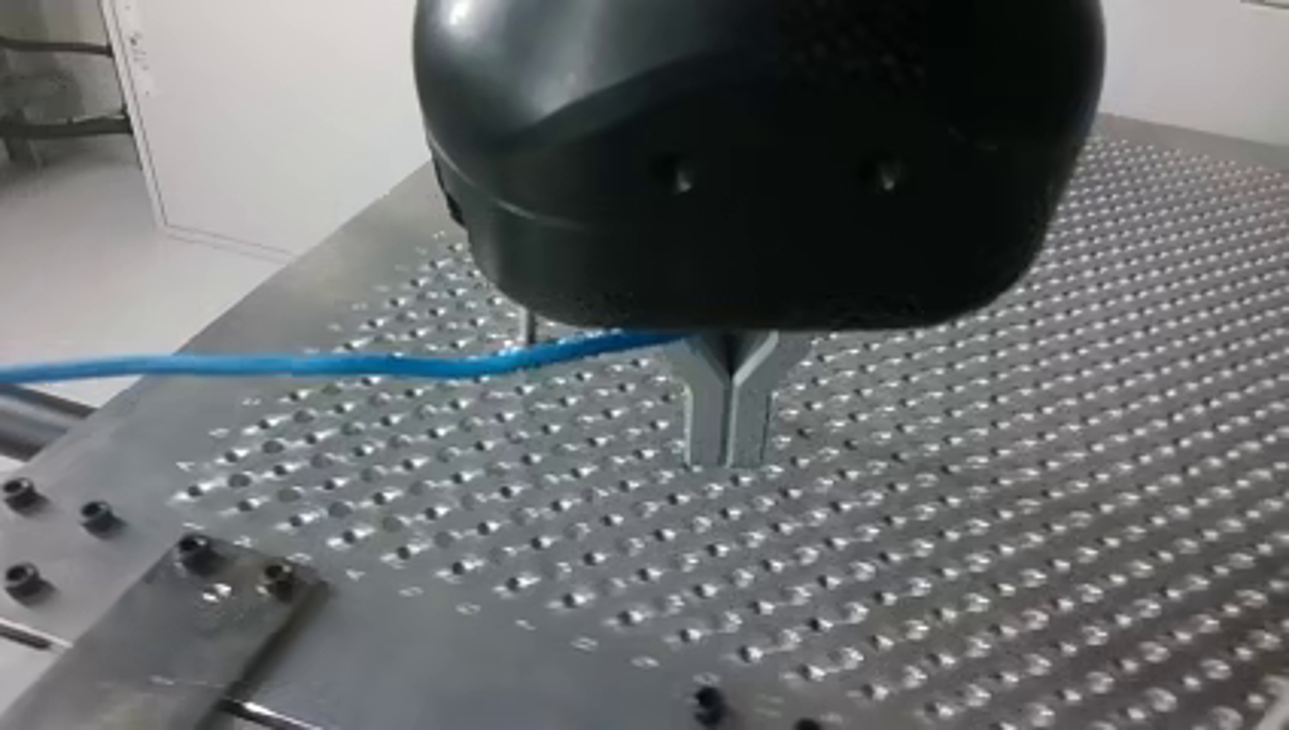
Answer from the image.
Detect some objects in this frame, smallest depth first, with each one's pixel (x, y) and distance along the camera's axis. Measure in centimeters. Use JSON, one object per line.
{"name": "dark metal plate", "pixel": [168, 652], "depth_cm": 27.1}
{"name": "black bolt", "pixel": [22, 582], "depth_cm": 28.3}
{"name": "black bolt", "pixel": [278, 579], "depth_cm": 29.2}
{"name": "black bolt", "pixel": [196, 552], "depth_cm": 29.5}
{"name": "black bolt", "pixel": [98, 518], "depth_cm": 30.7}
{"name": "black bolt", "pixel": [22, 494], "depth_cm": 31.2}

